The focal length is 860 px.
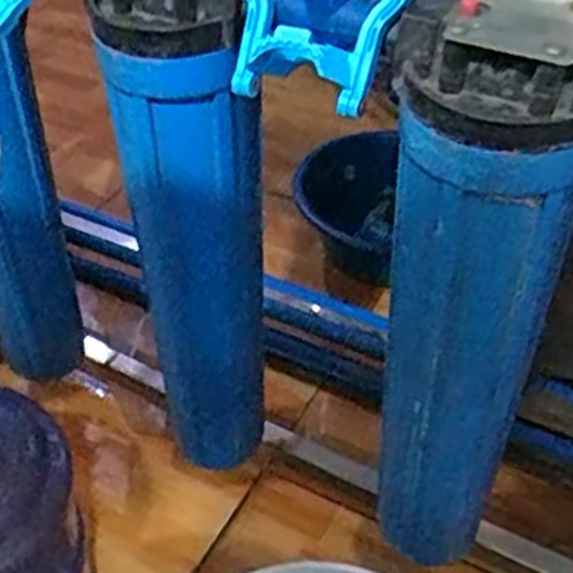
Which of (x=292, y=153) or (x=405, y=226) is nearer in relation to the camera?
(x=405, y=226)

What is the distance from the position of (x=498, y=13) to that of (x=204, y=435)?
543mm

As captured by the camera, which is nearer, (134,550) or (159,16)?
(159,16)

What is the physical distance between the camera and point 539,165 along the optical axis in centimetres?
50.8

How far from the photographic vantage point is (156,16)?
603 mm

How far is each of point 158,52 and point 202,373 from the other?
0.357 m

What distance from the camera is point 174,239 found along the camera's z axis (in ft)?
2.368

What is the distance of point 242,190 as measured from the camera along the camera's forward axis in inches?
27.65

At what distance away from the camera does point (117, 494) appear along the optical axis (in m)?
1.215

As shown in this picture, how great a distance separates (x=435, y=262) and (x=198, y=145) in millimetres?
197

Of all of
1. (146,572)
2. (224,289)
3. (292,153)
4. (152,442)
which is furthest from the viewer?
(292,153)

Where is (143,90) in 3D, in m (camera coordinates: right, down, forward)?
(-0.103, -0.142, 0.610)

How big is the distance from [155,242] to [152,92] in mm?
169

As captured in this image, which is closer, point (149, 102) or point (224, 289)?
point (149, 102)

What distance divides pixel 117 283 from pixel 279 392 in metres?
0.312

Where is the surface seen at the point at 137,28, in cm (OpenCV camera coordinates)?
(-10.5, -18.2, 59.3)

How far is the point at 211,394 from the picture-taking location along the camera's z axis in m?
0.851

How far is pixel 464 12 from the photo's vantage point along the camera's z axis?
0.512 meters

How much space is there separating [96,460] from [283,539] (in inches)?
11.58

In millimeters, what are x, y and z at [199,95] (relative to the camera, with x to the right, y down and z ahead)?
(-63, -139, 616)

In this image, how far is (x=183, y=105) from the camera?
61.9 cm

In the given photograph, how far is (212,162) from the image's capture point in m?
0.664

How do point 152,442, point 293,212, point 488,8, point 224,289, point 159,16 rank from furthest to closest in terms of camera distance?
point 293,212
point 152,442
point 224,289
point 159,16
point 488,8
